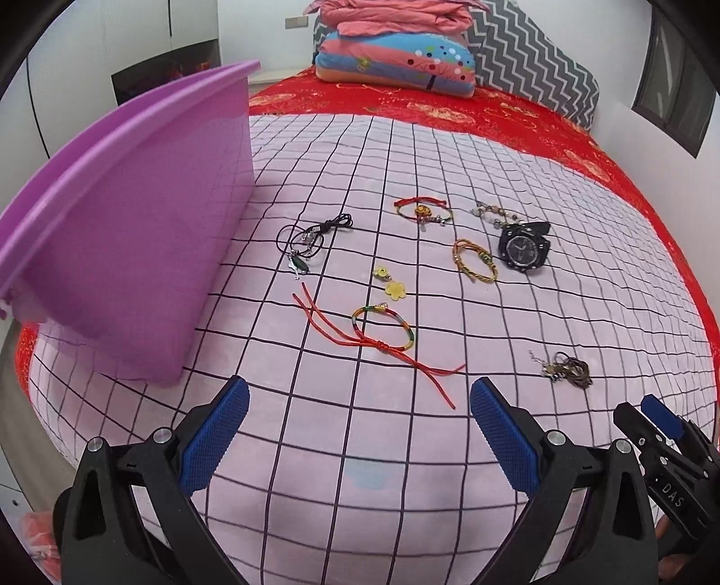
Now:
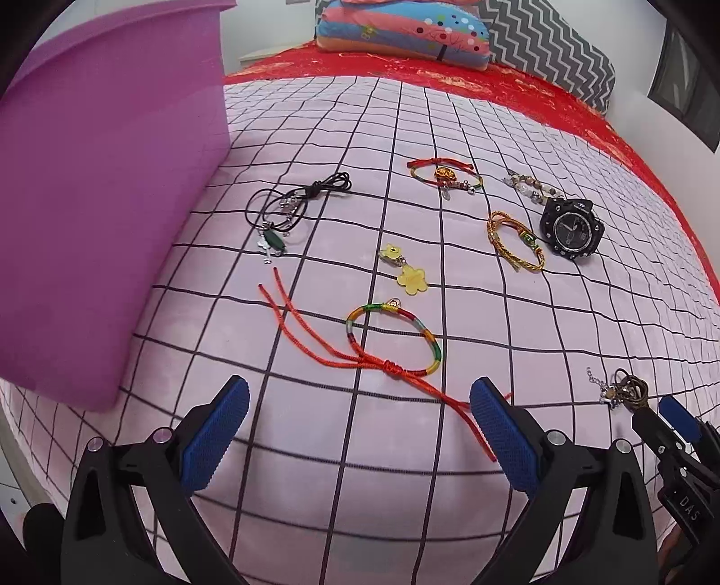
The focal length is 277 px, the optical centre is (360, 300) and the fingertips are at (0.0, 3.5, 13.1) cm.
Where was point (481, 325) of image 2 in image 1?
[443, 319]
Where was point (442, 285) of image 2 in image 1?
[416, 293]
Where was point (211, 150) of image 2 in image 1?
[239, 186]
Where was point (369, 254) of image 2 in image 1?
[366, 273]
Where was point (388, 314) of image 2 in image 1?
[379, 313]
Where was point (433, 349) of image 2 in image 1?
[409, 334]
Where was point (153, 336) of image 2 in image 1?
[212, 328]
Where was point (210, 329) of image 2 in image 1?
[259, 322]
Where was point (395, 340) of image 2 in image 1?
[383, 328]
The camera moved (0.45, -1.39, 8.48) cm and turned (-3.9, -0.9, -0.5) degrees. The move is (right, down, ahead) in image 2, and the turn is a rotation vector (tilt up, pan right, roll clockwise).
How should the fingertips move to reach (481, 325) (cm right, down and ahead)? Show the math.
In image 1: (443, 319)
Lens distortion: too large to triangulate
Estimated depth ≈ 16.2 cm
Right of the camera ≈ 7.6 cm
Down from the camera ≈ 1.5 cm
From the fingertips = (right, down, depth) - fingertips = (7.6, 1.5, 16.2) - (0.0, 3.5, 13.1) = (7.6, -2.0, 3.1) cm
Would closing now pinch that exact spot? no
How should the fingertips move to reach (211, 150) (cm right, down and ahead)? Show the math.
In image 1: (239, 186)
Lens distortion: too large to triangulate
Estimated depth ≈ 20.8 cm
Right of the camera ≈ -14.4 cm
Down from the camera ≈ -14.5 cm
From the fingertips = (right, down, depth) - fingertips = (-14.4, -14.5, 20.8) - (0.0, 3.5, 13.1) = (-14.4, -18.0, 7.7) cm
Would closing now pinch that exact spot? no
